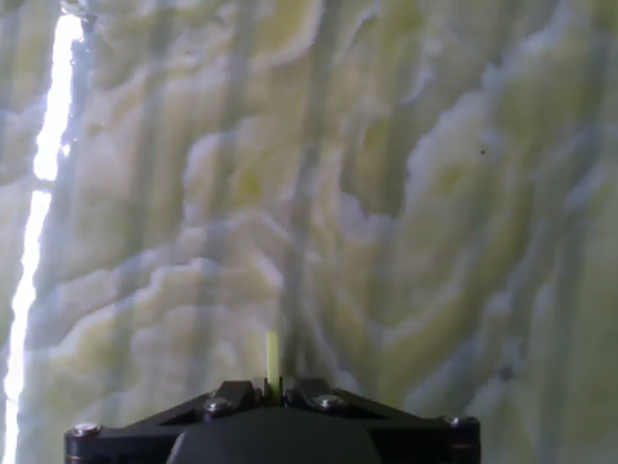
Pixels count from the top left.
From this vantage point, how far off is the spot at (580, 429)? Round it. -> 20 centimeters
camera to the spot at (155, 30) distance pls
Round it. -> 22 centimeters
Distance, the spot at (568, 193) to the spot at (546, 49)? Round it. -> 5 centimeters
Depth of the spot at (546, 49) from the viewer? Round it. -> 20 centimeters
